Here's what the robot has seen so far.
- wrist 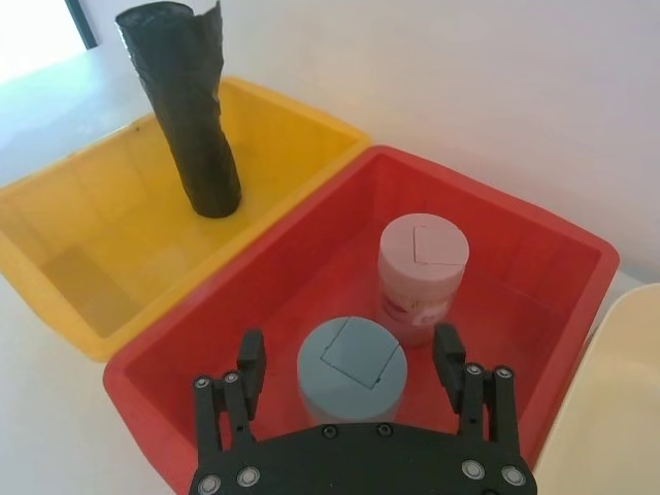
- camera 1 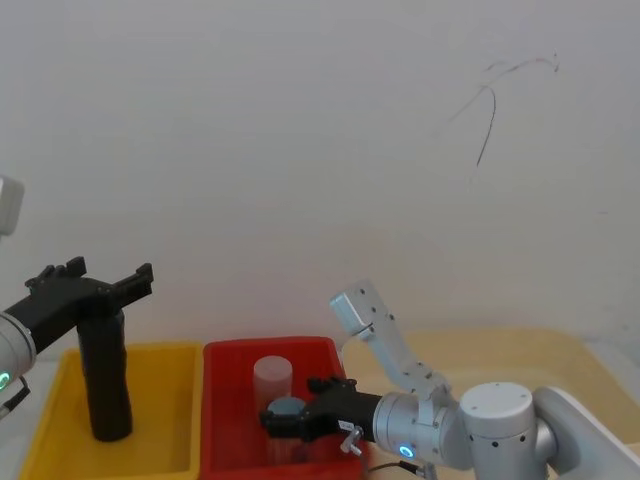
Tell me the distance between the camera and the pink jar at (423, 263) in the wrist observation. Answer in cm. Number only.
21.3
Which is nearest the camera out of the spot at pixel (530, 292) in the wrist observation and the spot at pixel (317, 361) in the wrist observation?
spot at pixel (317, 361) in the wrist observation
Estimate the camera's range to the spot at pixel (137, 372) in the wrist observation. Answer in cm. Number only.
19.9
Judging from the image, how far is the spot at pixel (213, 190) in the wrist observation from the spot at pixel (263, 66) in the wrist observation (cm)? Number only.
19.0
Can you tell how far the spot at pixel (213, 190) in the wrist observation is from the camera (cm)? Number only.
32.8
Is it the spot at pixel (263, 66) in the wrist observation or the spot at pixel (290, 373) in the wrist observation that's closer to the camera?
spot at pixel (290, 373) in the wrist observation
